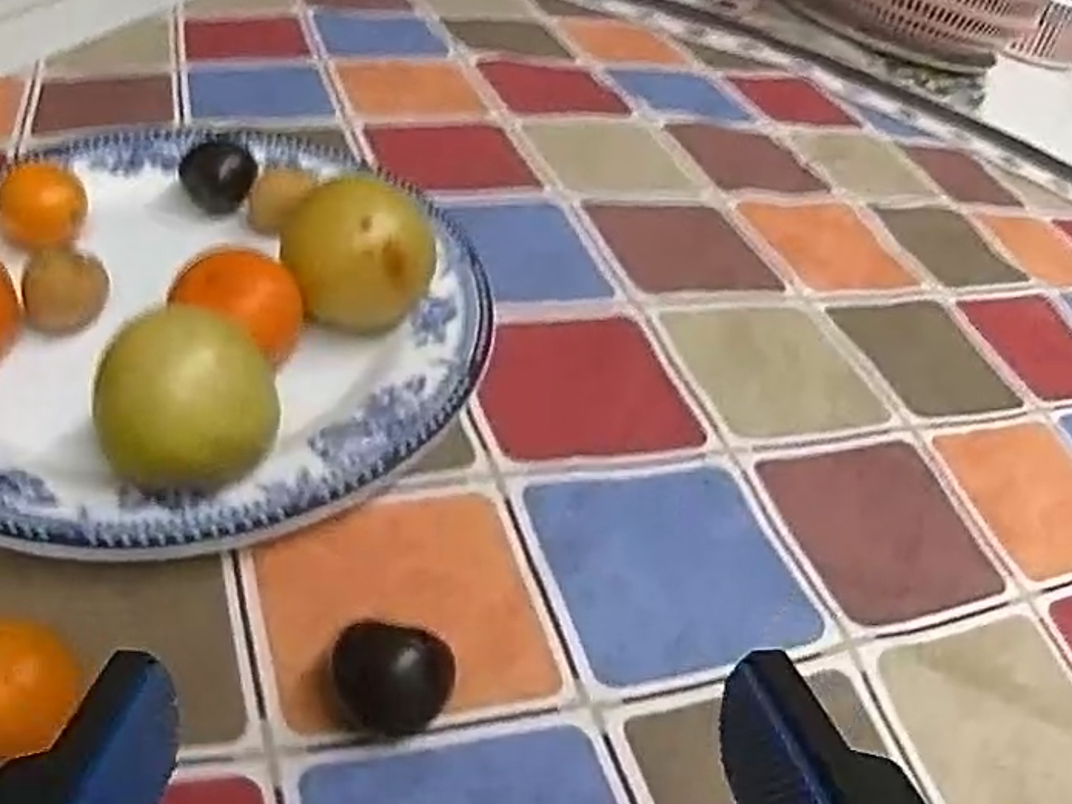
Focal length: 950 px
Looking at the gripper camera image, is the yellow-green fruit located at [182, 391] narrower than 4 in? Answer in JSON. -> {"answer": true}
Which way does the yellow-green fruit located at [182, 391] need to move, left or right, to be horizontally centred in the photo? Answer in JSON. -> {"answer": "right"}
